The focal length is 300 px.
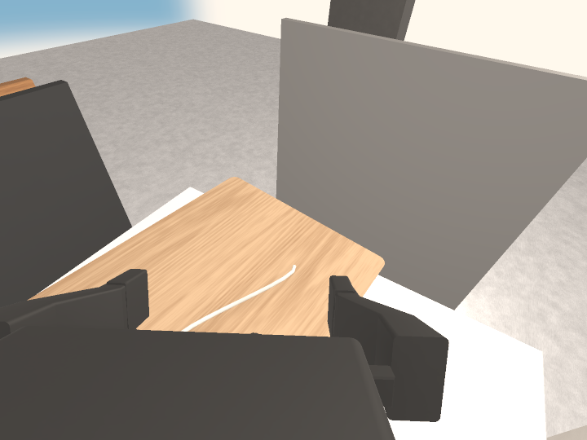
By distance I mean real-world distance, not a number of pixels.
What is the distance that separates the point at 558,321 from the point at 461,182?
130.3cm

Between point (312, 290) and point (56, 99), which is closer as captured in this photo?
point (312, 290)

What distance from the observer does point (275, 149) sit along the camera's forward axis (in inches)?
92.41

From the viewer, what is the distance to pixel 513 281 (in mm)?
1559

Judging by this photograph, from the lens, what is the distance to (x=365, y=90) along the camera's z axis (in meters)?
0.623

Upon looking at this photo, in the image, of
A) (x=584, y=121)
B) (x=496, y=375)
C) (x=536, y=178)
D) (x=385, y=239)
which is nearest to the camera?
(x=496, y=375)

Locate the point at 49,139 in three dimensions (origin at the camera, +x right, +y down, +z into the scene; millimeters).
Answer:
(-492, -162, 600)

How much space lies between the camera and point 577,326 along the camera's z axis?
1394mm

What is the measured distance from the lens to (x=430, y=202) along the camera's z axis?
700 mm

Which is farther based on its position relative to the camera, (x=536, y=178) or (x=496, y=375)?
(x=536, y=178)

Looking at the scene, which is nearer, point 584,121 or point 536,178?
point 584,121

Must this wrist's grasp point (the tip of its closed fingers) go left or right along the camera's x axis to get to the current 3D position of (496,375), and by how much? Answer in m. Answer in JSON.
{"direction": "right", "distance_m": 0.266}

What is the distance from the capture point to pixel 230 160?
2.194 meters

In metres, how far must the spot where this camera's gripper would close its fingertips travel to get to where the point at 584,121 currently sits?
0.629

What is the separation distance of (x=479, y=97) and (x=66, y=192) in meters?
0.869

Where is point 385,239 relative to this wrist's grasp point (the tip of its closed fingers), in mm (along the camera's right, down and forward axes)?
(284, 16, 690)

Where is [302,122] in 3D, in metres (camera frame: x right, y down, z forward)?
(0.022, -0.245, 0.749)

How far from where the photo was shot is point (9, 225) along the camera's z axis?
1.962 feet

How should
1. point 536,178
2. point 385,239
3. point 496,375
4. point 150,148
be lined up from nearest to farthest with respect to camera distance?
point 496,375 → point 536,178 → point 385,239 → point 150,148

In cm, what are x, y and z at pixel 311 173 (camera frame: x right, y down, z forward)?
(5.1, -12.9, 83.1)

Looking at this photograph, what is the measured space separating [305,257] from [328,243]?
0.050 metres

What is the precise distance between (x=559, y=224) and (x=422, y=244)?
1.779 meters

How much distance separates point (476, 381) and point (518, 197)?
0.417 metres

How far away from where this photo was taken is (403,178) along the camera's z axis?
697 millimetres

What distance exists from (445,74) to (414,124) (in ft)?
0.341

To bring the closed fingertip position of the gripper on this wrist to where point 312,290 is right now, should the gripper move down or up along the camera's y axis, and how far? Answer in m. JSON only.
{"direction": "down", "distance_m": 0.062}

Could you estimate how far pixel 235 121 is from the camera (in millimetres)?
2649
